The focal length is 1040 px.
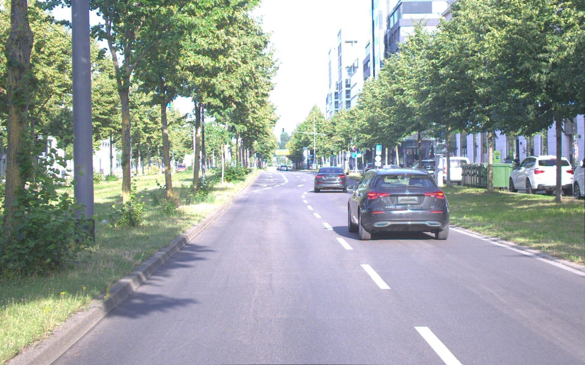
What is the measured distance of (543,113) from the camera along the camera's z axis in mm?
32284

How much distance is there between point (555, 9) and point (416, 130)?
29.3m

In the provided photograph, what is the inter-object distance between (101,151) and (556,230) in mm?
10404

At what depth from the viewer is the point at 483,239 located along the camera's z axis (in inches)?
853

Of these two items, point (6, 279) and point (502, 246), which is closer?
point (6, 279)

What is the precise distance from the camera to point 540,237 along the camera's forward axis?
20490mm

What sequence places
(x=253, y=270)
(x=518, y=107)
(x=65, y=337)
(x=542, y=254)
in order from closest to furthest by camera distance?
1. (x=65, y=337)
2. (x=253, y=270)
3. (x=542, y=254)
4. (x=518, y=107)

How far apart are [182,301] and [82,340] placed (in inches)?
131

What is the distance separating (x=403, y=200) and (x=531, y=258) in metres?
3.22

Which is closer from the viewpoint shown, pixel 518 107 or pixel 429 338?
pixel 429 338

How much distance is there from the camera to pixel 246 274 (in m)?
14.8

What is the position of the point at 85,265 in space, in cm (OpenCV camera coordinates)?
(-251, 106, 1279)

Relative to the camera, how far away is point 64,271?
1258 cm

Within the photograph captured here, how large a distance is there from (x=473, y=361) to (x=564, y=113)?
2416 centimetres

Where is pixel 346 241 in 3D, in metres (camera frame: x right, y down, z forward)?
(1.13, 1.26, 21.01)

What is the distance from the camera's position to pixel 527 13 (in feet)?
102

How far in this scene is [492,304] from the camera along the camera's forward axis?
11740 millimetres

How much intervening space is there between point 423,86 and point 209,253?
113 ft

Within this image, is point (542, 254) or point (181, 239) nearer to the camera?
point (542, 254)

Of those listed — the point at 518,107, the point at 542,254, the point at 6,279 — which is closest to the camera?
the point at 6,279

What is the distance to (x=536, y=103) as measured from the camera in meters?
32.6

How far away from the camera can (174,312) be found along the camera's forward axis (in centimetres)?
1101

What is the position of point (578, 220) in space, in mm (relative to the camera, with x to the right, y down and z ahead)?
(6884, 1001, 24925)
